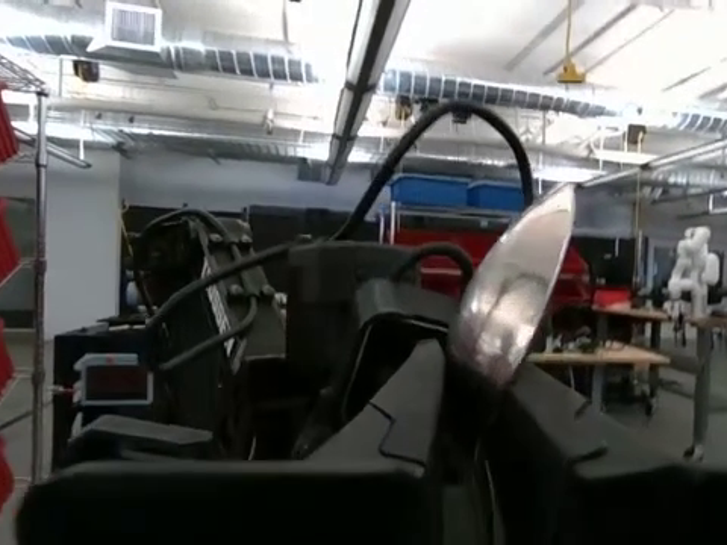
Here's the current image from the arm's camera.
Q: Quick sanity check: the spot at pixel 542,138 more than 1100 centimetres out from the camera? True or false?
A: false
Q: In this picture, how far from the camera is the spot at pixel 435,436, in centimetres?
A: It's 6.7 centimetres away.
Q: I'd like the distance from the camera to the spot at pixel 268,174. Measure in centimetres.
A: Maybe 494.6 centimetres.
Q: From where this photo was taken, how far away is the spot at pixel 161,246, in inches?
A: It's about 16.8 inches away.
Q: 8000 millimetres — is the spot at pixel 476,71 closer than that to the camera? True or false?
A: true
